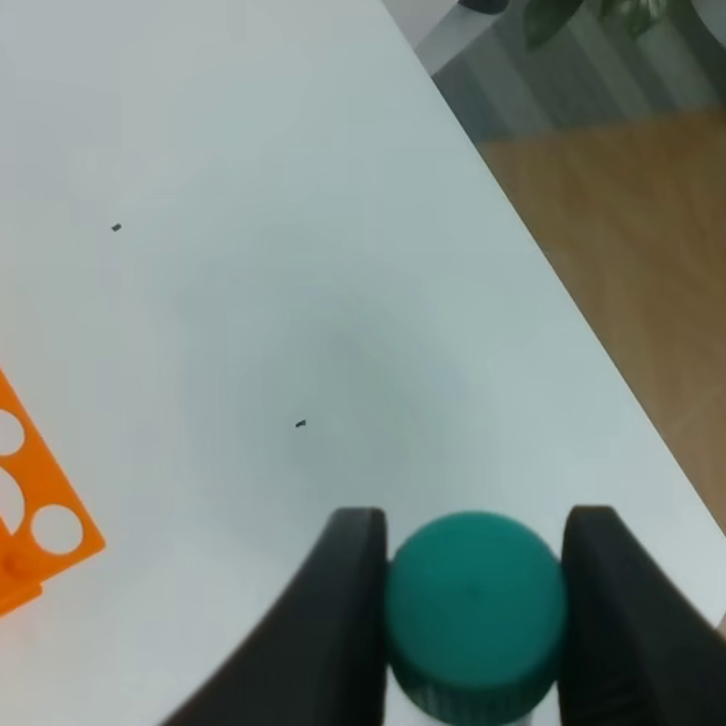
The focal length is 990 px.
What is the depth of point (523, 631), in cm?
10.6
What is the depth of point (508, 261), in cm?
59.9
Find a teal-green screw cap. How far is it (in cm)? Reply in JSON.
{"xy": [475, 585], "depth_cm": 10.9}
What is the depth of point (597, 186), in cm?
260.5
